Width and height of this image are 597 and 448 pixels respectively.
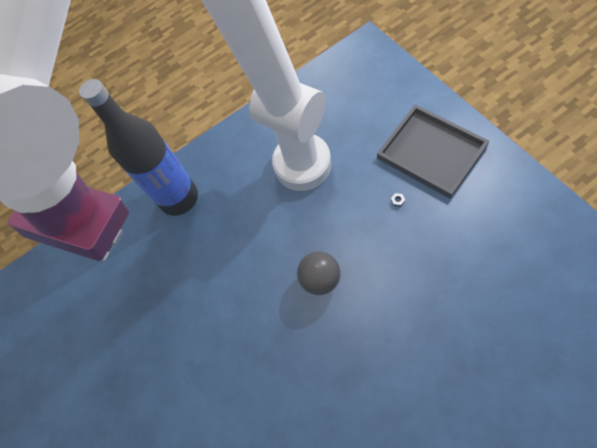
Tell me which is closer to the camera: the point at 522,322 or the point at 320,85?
the point at 522,322

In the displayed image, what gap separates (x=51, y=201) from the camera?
36.4cm

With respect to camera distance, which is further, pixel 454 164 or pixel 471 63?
pixel 471 63

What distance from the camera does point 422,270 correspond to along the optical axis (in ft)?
2.507

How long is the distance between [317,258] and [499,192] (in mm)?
327

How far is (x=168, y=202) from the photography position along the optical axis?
82.2 centimetres

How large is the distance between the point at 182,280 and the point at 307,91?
37.4 centimetres

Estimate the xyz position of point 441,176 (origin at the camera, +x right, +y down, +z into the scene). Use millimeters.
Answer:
(242, -80, 822)

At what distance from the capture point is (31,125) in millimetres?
302

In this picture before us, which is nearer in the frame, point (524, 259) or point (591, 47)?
point (524, 259)

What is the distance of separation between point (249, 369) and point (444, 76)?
63.86 inches

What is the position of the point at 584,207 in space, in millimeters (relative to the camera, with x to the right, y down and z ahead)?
(452, -25, 768)

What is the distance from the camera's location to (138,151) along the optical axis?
2.273 feet

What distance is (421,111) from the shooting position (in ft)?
2.841

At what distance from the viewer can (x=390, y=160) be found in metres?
0.832

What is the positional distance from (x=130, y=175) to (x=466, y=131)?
55.9 centimetres

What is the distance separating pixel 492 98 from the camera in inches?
74.71
